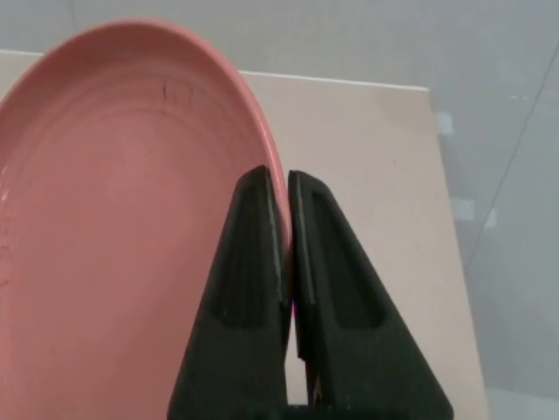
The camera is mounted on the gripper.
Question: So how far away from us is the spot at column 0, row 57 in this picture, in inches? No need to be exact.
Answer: ~32 in

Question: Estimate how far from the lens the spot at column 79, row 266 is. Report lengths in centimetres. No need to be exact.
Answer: ~17 cm

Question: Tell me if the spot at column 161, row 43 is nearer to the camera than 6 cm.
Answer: no

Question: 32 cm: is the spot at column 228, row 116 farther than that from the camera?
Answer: no

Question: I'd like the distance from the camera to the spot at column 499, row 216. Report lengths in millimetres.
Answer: ~921 mm

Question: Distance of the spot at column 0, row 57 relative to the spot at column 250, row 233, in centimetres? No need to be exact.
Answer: ~93 cm

